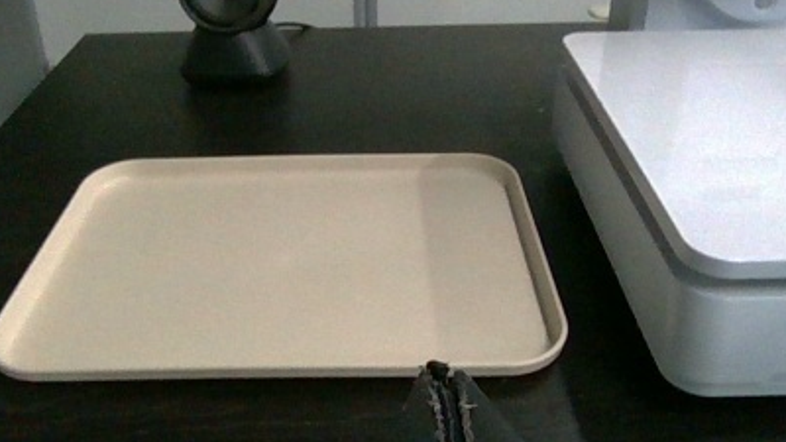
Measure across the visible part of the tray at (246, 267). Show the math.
Actual span ≈ 30.1 cm
Opposite edges: (29, 270), (546, 263)
Span in pixels = √((546 - 29)² + (270 - 263)²) = 517 px
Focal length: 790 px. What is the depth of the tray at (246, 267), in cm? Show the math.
Depth = focal length · actual span / span in pixels = 790 · 30.1 / 517 = 46.0 cm
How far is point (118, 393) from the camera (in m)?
0.394
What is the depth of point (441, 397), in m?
0.091
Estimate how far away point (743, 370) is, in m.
0.347
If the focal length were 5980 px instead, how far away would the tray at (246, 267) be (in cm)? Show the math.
Depth = focal length · actual span / span in pixels = 5980 · 30.1 / 517 = 348.2 cm
